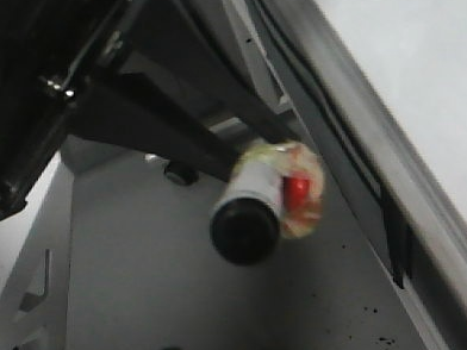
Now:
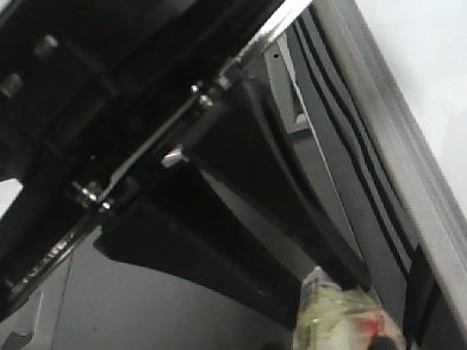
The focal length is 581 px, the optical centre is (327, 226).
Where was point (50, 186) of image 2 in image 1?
[18, 86]
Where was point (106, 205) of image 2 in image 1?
[69, 93]
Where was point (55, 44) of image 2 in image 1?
out of view
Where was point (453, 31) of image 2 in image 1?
out of view
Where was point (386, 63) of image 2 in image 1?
out of view
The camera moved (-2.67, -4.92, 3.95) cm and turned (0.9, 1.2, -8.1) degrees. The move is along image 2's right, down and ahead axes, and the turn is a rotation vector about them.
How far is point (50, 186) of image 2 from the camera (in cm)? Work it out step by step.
Same point in image 1: (18, 86)
Lens distortion: small
With the camera's turn undone = (18, 86) rotated by (-0.9, -1.2, 8.1) degrees = (26, 51)
Parallax in y = 51 - 186 = -135 px
Pixels from centre = 51 - 226 = -175 px
Depth = (focal length * move down - pixels from centre * move ahead) / parallax = (581 * (-4.92) - (-175) * 3.95) / (-135) = (-2858.52 - (-691.25)) / (-135) = -2167.27 / (-135) = 16.1 cm
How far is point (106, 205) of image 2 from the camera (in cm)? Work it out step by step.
Same point in image 1: (69, 93)
Lens distortion: small
With the camera's turn undone = (69, 93) rotated by (-0.9, -1.2, 8.1) degrees = (76, 65)
Parallax in y = 65 - 205 = -140 px
Pixels from centre = 65 - 226 = -161 px
Depth = (focal length * move down - pixels from centre * move ahead) / parallax = (581 * (-4.92) - (-161) * 3.95) / (-140) = (-2858.52 - (-635.95)) / (-140) = -2222.57 / (-140) = 15.9 cm
